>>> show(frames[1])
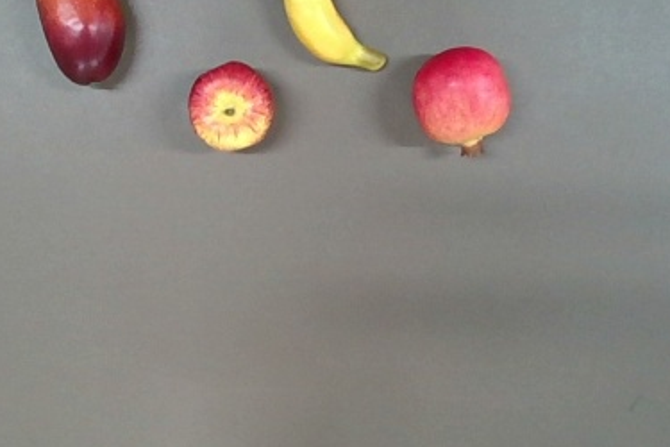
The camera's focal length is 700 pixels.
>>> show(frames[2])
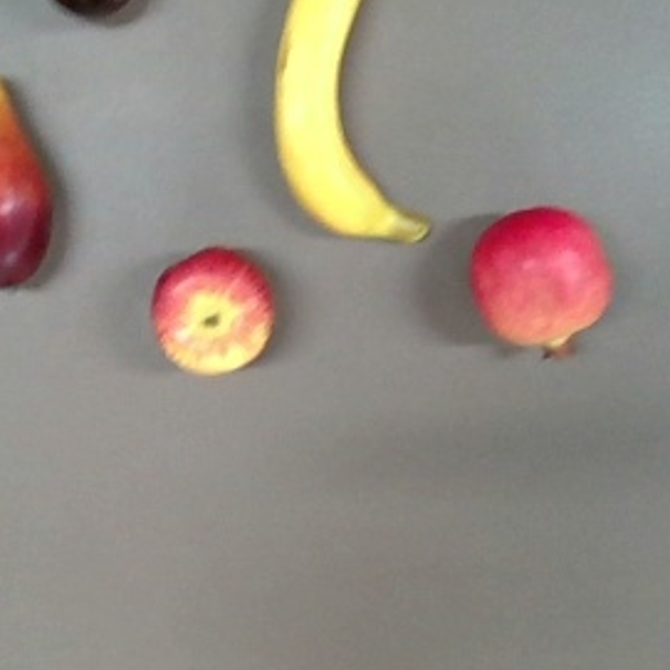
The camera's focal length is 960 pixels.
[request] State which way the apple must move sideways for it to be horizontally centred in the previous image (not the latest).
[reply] right
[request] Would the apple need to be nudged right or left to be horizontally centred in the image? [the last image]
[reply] right
